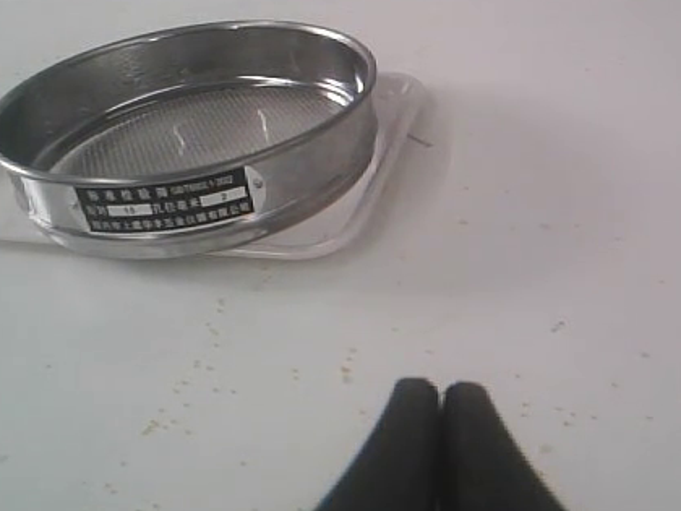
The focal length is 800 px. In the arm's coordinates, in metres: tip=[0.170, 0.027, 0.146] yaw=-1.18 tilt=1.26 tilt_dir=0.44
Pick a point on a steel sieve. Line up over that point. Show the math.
Steel sieve: at (167, 188)
Where the gripper would land: below the image
Gap right in the image: about -0.139 m
Gap up in the image: about 0.226 m
Image right, in the arm's axes = (cos(yaw), sin(yaw)) = (cos(-1.18), sin(-1.18)) = (0.381, -0.925)
Image up, in the arm's axes = (-sin(yaw), cos(yaw)) = (0.925, 0.381)
Move = gap right * image right + gap up * image up = -0.139 * (0.381, -0.925) + 0.226 * (0.925, 0.381) = (0.156, 0.215) m
Target = tip + move = (0.170, 0.027) + (0.156, 0.215) = (0.326, 0.242) m
Length of the move = sqrt(0.156^2 + 0.215^2) = 0.266 m
Already lined up (within 0.02 m)? 0.266 >= 0.02, so no
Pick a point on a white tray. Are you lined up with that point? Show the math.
White tray: at (385, 140)
Where the gripper would land: below the image
Gap right in the image: about -0.052 m
Gap up in the image: about 0.332 m
Image right, in the arm's axes = (cos(yaw), sin(yaw)) = (cos(-1.18), sin(-1.18)) = (0.381, -0.925)
Image up, in the arm's axes = (-sin(yaw), cos(yaw)) = (0.925, 0.381)
Move = gap right * image right + gap up * image up = -0.052 * (0.381, -0.925) + 0.332 * (0.925, 0.381) = (0.287, 0.175) m
Target = tip + move = (0.170, 0.027) + (0.287, 0.175) = (0.457, 0.202) m
Length of the move = sqrt(0.287^2 + 0.175^2) = 0.336 m
Lined up (within 0.02 m)? 0.336 >= 0.02, so no
